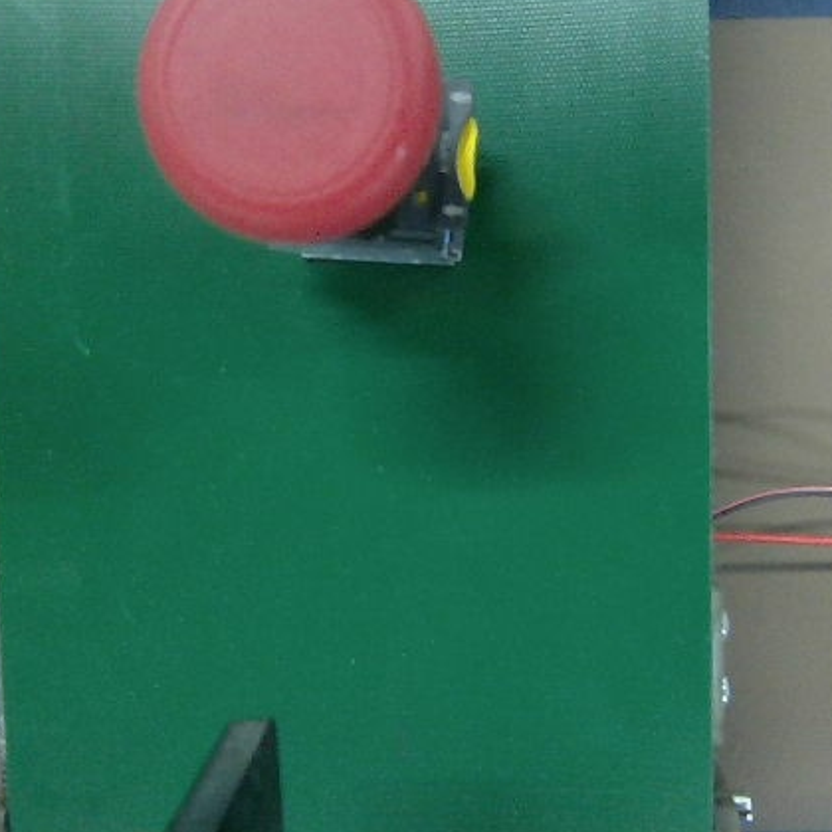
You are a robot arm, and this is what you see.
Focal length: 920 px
If the gripper is at the image centre, which way, left or right, must it move in the image to reach the red button @ (290, 74)?
Answer: left
In pixel coordinates, is x of the red button @ (290, 74) minus x of the yellow button @ (466, 155) negative or positive?
Answer: negative
